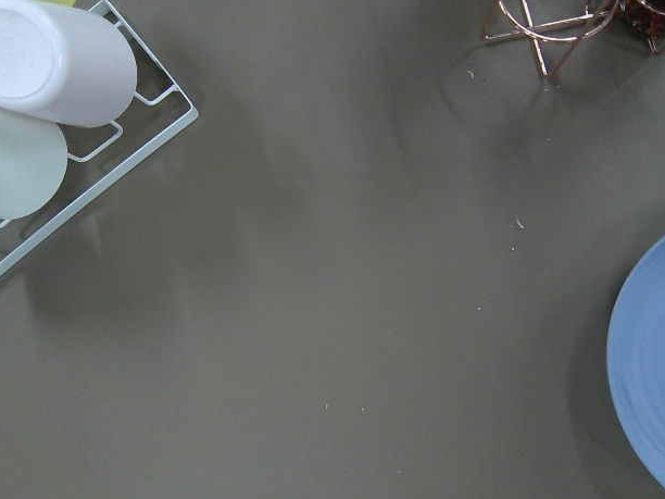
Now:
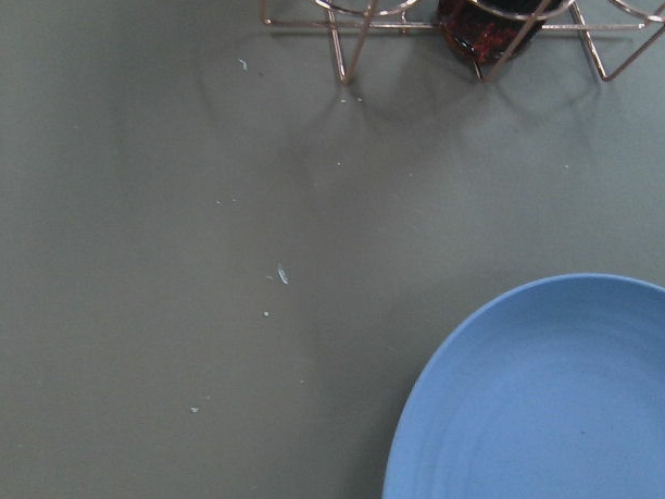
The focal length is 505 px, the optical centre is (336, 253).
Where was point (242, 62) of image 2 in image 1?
[470, 72]
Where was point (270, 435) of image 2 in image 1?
[524, 322]
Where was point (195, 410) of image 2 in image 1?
[479, 308]
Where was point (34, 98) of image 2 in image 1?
[343, 124]
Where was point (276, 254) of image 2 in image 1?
[513, 210]
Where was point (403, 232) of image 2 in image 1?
[600, 183]
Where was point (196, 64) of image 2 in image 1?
[438, 80]
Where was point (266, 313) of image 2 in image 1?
[512, 248]
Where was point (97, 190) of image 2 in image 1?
[394, 181]
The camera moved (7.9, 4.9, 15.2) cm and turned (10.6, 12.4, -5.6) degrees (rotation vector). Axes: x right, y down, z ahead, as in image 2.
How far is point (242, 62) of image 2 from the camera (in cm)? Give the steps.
In image 1: (470, 72)
Lens distortion: small
Corrected for the turn = (470, 72) rotated by (-10.6, -12.4, 5.6) degrees = (365, 184)
Parallax in x = 365 - 242 = 123 px
Pixels from centre = 365 - 336 = 29 px
Depth = (focal length * move right - pixels from centre * move ahead) / parallax = (505 * 7.9 - 29 * 15.2) / 123 = (3989.5 - 440.8) / 123 = 3548.7 / 123 = 28.9 cm
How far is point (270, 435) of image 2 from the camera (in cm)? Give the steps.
In image 1: (524, 322)
Lens distortion: small
Corrected for the turn = (524, 322) rotated by (-10.6, -12.4, 5.6) degrees = (401, 427)
Parallax in x = 401 - 270 = 131 px
Pixels from centre = 401 - 336 = 65 px
Depth = (focal length * move right - pixels from centre * move ahead) / parallax = (505 * 7.9 - 65 * 15.2) / 131 = (3989.5 - 988) / 131 = 3001.5 / 131 = 22.9 cm
